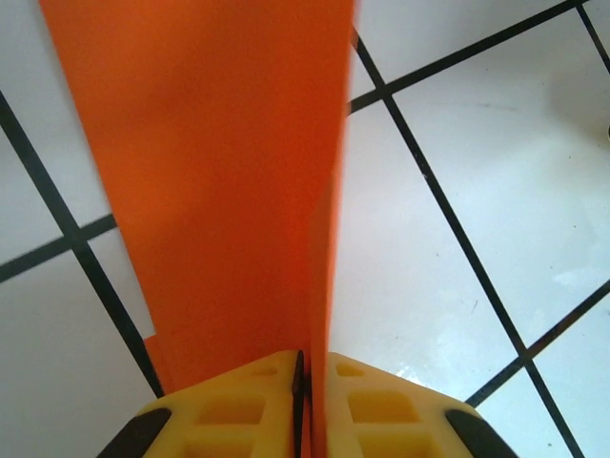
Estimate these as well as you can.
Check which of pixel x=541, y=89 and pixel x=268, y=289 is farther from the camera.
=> Pixel x=541, y=89.
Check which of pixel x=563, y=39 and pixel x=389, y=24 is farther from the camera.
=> Pixel x=563, y=39.
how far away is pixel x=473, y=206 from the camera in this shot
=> 127 mm.
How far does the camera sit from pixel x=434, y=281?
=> 120 mm.
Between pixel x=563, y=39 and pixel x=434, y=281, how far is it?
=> 112 mm.
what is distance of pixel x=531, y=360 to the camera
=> 126 mm.
